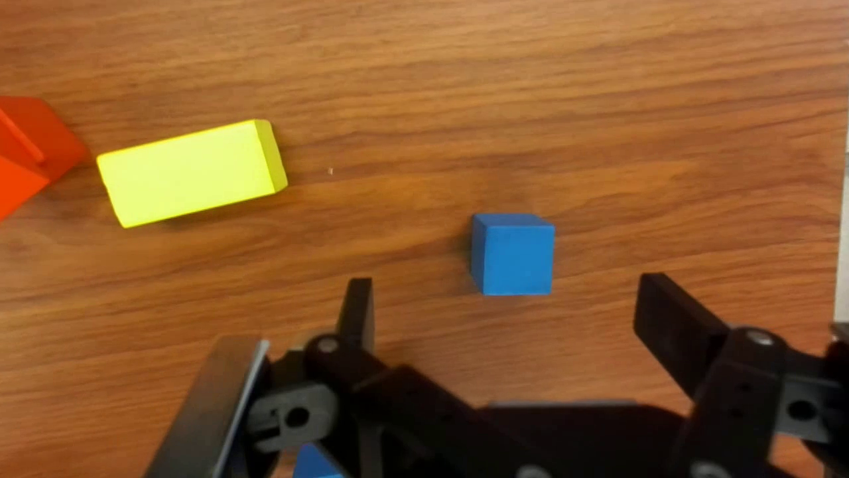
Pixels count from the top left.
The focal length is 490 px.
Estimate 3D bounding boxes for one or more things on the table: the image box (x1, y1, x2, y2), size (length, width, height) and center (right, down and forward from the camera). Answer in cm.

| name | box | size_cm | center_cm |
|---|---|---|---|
| blue block | [471, 214, 555, 295] | [3.0, 3.0, 3.5] | [3.4, 0.3, 20.8] |

